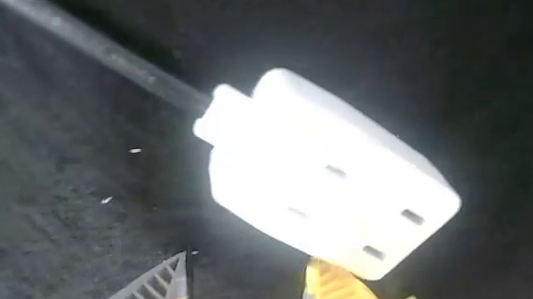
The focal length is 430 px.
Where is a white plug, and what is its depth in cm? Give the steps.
Pixel: (304, 167)
Edges: (210, 105), (419, 244)
Apparent size = sqrt((419 - 210)**2 + (244 - 105)**2) = 251 px
Actual size ~ 6.0 cm
Distance from the camera = focal length * actual size / apparent size = 430 * 6.0 / 251 = 10.3 cm
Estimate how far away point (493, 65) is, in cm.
9.7
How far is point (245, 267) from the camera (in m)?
0.130
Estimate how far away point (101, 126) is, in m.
0.101
